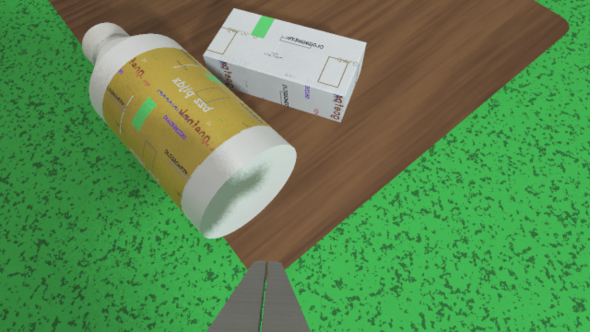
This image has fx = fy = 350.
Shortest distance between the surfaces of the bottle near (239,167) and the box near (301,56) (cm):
0.9 cm
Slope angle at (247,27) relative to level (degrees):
0 degrees
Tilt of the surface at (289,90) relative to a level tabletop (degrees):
90 degrees
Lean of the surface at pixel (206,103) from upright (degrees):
72 degrees
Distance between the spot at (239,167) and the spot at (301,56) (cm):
10.6 cm
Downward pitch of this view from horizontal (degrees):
64 degrees
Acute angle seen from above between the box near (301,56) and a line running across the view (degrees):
21 degrees
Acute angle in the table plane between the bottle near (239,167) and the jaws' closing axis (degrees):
44 degrees
